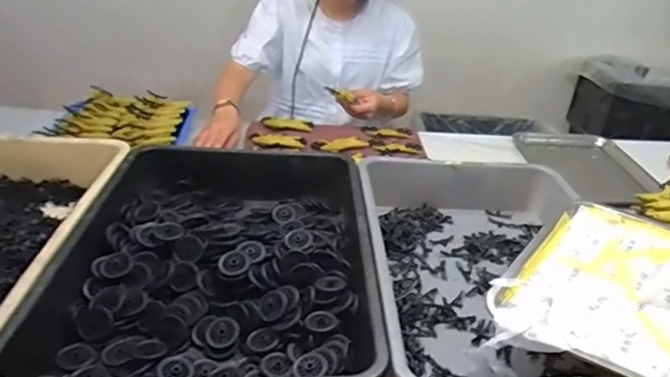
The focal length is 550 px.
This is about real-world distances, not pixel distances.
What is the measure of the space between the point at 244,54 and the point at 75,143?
0.519 meters

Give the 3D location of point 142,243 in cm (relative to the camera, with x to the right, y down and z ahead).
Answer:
(-24.2, 6.9, 74.1)

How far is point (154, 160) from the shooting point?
0.926 meters

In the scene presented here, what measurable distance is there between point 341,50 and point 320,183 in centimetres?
58.7

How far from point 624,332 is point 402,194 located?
468 millimetres

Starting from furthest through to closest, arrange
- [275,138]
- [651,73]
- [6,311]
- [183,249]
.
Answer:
[651,73] → [275,138] → [183,249] → [6,311]

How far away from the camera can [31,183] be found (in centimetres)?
95.6

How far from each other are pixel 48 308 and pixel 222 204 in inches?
14.23

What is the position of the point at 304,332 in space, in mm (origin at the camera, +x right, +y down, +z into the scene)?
(-33, 168, 658)

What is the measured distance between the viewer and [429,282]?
79.2cm

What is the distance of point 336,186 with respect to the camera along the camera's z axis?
0.984 metres

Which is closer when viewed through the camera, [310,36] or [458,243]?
[458,243]

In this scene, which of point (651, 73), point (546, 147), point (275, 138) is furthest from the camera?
point (651, 73)

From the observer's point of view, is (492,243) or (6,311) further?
(492,243)

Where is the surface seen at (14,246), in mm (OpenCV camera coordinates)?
(-393, 71, 741)

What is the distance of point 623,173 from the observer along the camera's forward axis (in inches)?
50.45

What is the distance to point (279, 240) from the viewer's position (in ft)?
2.501

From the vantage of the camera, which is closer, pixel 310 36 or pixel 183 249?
pixel 183 249

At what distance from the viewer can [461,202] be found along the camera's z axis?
0.991 metres

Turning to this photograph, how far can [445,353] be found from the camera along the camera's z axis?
0.678 metres

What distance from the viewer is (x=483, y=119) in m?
1.777

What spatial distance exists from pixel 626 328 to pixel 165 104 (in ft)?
3.216

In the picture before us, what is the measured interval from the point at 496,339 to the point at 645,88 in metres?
2.059
